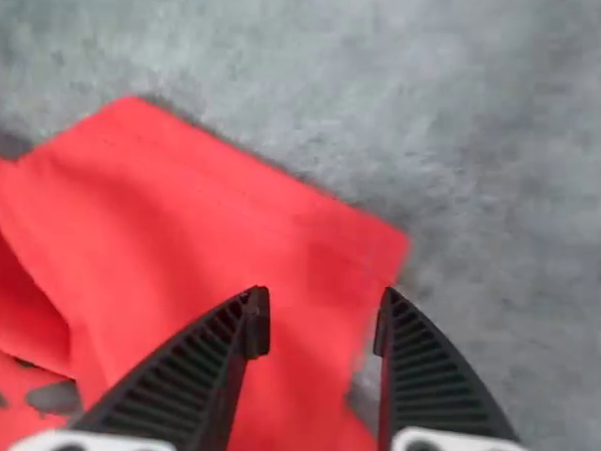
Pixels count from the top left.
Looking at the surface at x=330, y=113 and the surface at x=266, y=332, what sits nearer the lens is the surface at x=266, y=332.
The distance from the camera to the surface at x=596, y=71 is 153mm.
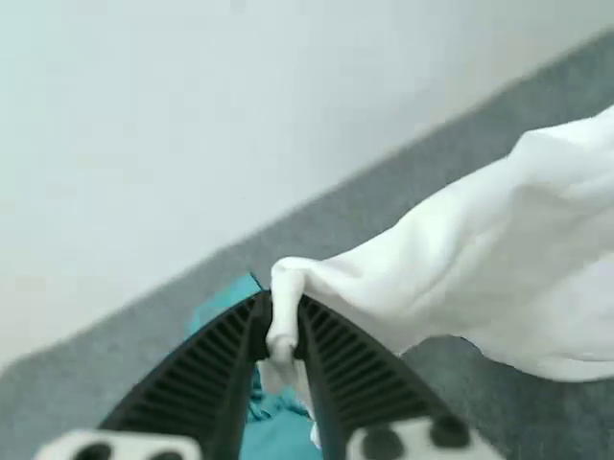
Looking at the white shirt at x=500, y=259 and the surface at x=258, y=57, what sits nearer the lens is the white shirt at x=500, y=259.
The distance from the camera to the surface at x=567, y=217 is 165mm.
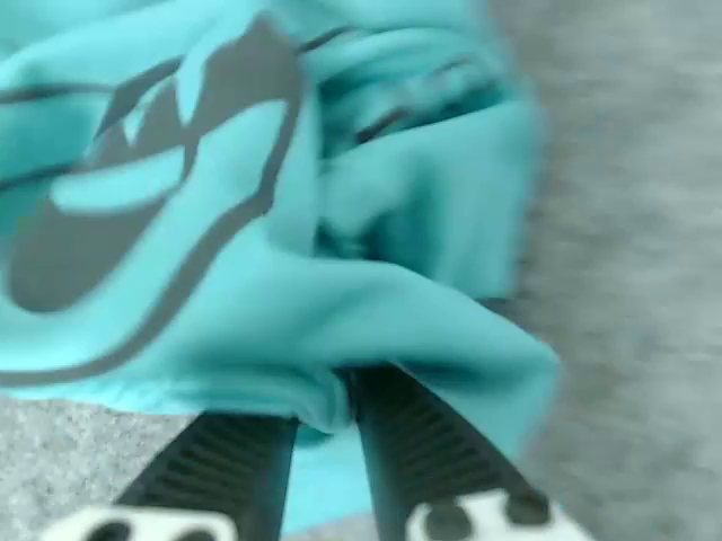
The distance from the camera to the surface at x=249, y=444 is 97mm.
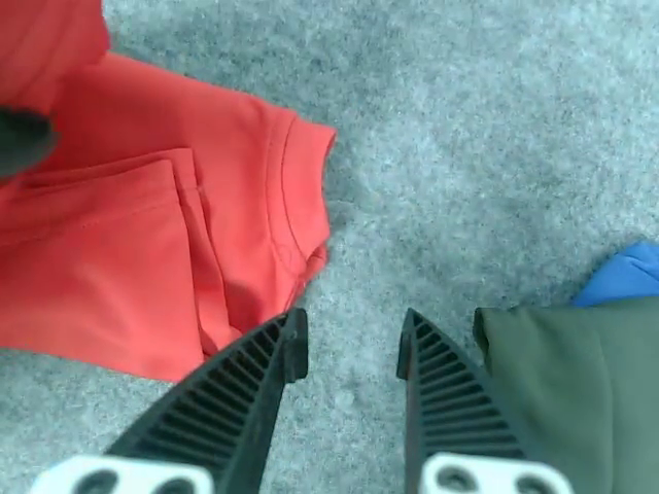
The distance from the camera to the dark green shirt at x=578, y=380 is 177mm.
